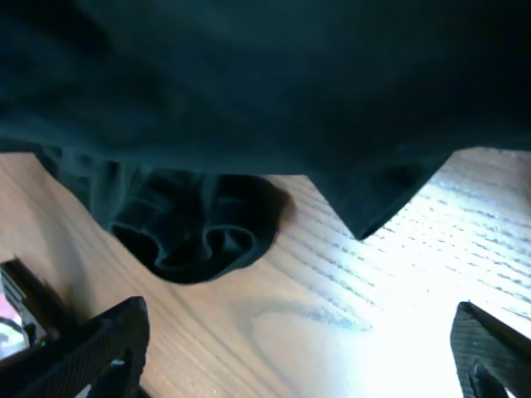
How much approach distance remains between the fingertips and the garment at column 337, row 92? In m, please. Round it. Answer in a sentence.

Depth-wise, along the approach, the garment at column 337, row 92 lies in front of the fingers by 0.06 metres.

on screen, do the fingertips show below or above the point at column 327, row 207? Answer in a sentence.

In the photo, the fingertips are below the point at column 327, row 207.

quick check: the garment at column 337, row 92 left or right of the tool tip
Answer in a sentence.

In this image, the garment at column 337, row 92 sits on the gripper's right.

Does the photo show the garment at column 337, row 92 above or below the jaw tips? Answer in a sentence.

The garment at column 337, row 92 appears above the jaw tips in the photo.

